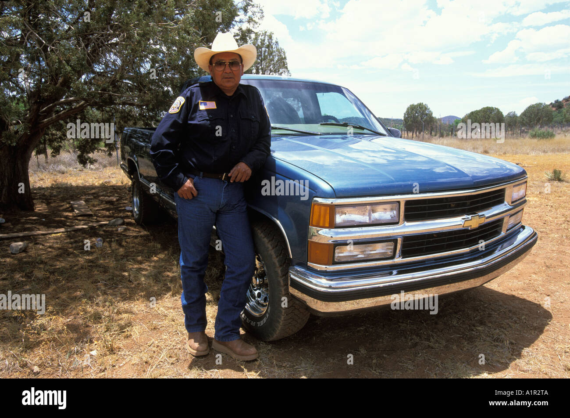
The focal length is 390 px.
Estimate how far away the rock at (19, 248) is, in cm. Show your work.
Edge pixels: (9, 247), (27, 245)
Physical size: about 22.4 cm
Size in the image = sqrt((27 - 9)^2 + (247 - 245)^2) = 18 px
Depth = focal length * physical size / size in the image = 390 * 22.4 / 18 = 485.3 cm
